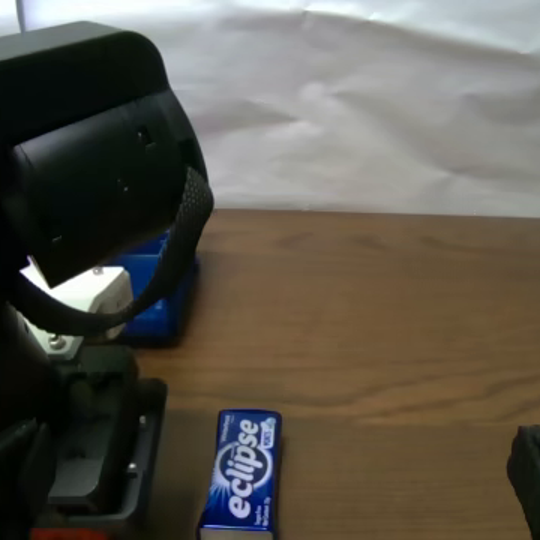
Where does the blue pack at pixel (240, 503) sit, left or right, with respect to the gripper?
From what I can see, left.
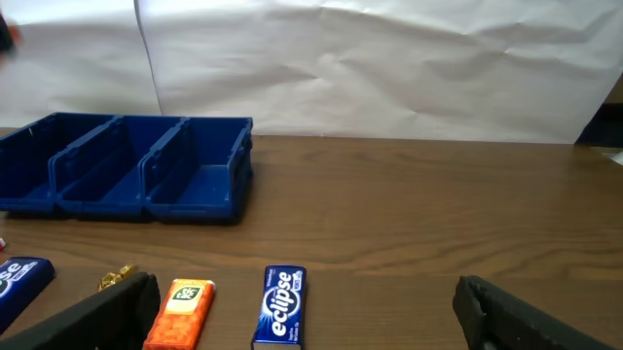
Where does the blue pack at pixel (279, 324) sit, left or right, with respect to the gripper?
From what I can see, left.
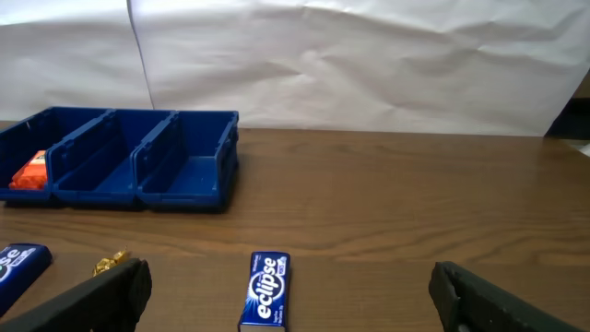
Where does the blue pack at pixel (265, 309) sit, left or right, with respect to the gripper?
From what I can see, left.
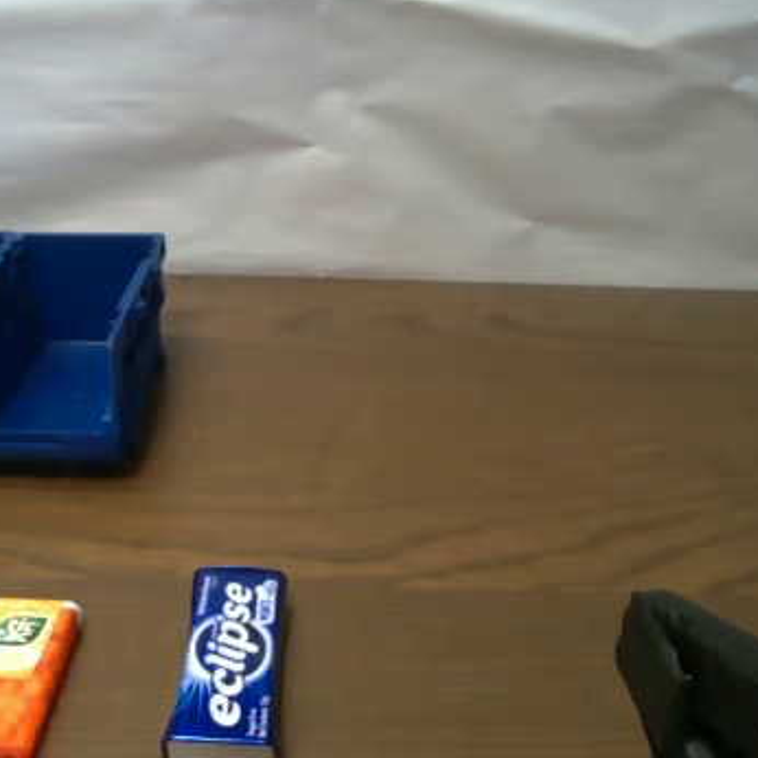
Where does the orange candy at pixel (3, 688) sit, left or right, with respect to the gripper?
From what I can see, left.
